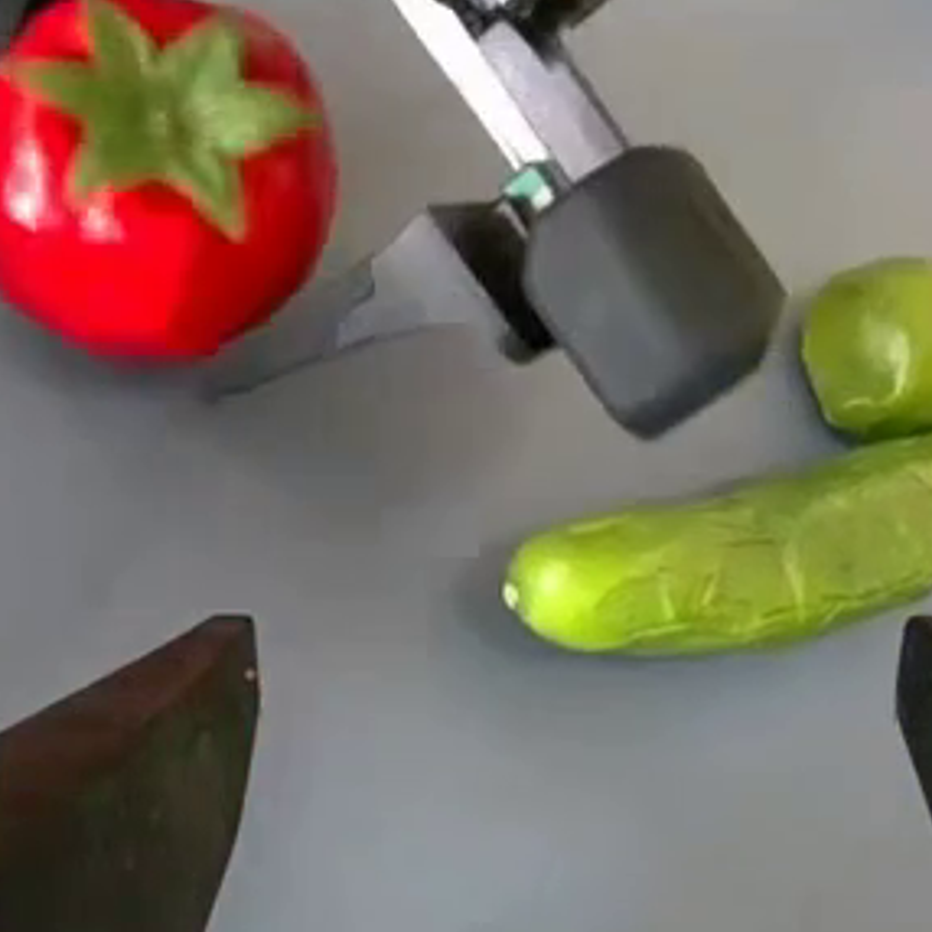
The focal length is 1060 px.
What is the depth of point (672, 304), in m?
0.141
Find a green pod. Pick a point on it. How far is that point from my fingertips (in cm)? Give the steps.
Where the fingertips would meet: pixel (585, 662), depth ≈ 11.0 cm
Green pod: pixel (757, 565), depth ≈ 22.9 cm
Ahead = object depth − fingertip depth = 22.9 − 11.0 = 11.9 cm
Right of the fingertips ≈ 4.8 cm
Down from the fingertips ≈ 0.0 cm
Distance = √(ahead² + right² + down²) = √(11.9² + 4.8² + 0.0²) = 12.8 cm
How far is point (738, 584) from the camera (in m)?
0.226
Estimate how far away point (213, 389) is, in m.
0.230
